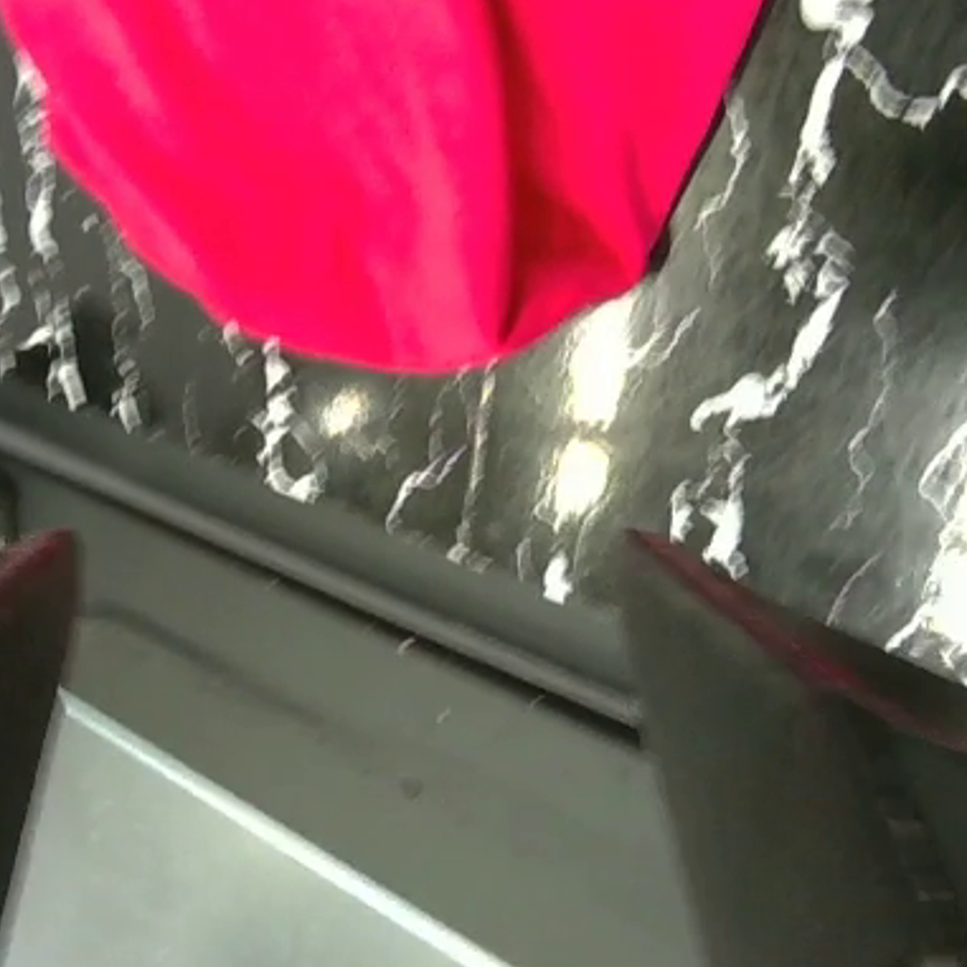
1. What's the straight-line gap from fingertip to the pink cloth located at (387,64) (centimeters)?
16.2 cm
